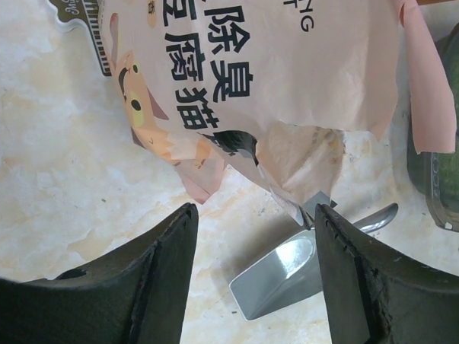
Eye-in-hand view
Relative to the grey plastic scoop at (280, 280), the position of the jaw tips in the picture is higher.
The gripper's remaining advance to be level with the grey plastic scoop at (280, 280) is 0.078 meters.
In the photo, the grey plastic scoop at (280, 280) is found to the right of the gripper.
